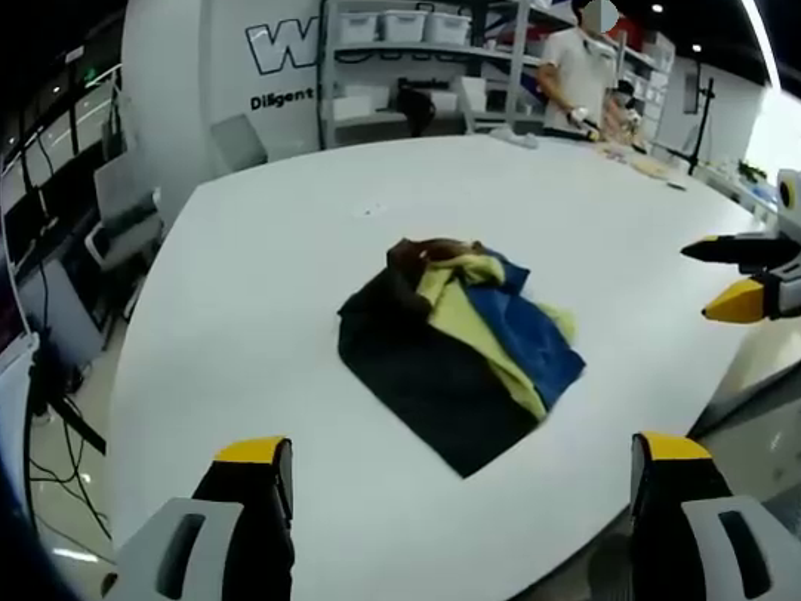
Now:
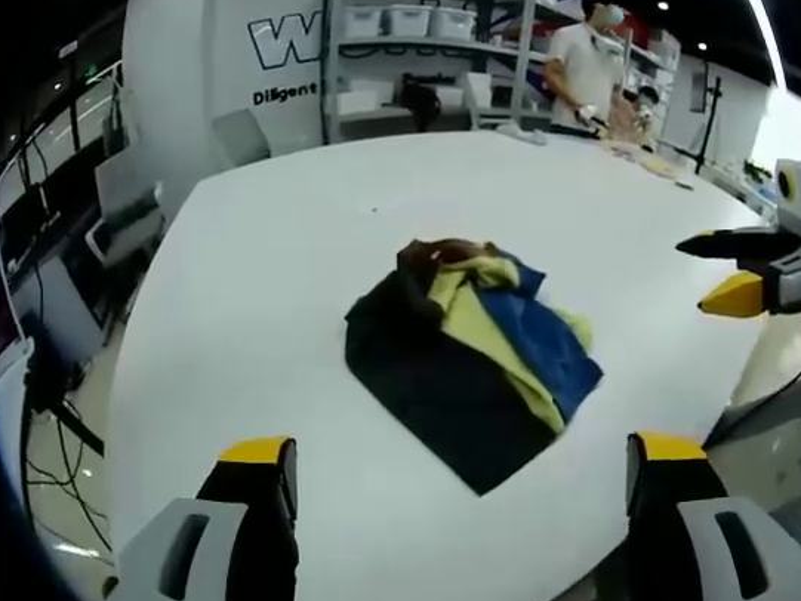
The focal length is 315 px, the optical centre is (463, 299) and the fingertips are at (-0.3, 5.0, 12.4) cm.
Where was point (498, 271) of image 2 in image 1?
[483, 268]
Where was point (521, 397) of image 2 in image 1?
[504, 385]
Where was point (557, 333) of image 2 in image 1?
[540, 326]
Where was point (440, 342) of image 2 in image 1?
[428, 335]
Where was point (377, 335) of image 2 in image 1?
[369, 330]
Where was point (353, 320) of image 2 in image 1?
[345, 315]
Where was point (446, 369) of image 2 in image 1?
[434, 360]
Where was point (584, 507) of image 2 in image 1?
[567, 493]
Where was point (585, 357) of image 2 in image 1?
[567, 349]
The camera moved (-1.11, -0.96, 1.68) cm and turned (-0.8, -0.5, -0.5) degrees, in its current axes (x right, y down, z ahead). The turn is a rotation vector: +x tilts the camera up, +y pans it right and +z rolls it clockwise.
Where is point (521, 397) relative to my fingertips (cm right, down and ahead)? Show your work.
In image 1: (504, 385)
Lens distortion: too large to triangulate
Depth ~ 27.1 cm
Right of the camera ~ 5.3 cm
Down from the camera ~ 8.8 cm
From the fingertips = (right, down, depth) - fingertips = (5.3, 8.8, 27.1) - (-0.3, 5.0, 12.4) = (5.6, 3.8, 14.7) cm
Would closing now pinch that exact spot? no
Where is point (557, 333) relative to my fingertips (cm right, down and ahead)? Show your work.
In image 1: (540, 326)
Lens distortion: too large to triangulate
Depth ~ 31.8 cm
Right of the camera ~ 9.8 cm
Down from the camera ~ 3.6 cm
From the fingertips = (right, down, depth) - fingertips = (9.8, 3.6, 31.8) - (-0.3, 5.0, 12.4) = (10.1, -1.4, 19.4) cm
Would closing now pinch that exact spot? no
